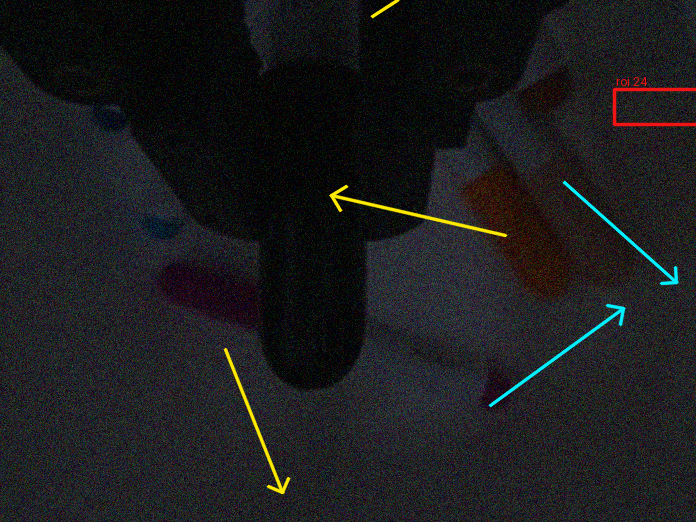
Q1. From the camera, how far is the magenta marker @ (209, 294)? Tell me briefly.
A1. Roughly 24.4 centimeters.

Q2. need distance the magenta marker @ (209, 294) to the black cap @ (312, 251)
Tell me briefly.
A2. Estimated: 15.5 centimeters.

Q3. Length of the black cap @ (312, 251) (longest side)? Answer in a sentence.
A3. That's around 5.0 centimeters.

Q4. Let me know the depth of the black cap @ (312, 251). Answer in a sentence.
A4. That's 9.8 centimeters.

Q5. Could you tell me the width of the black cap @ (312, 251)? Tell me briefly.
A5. 1.5 centimeters wide.

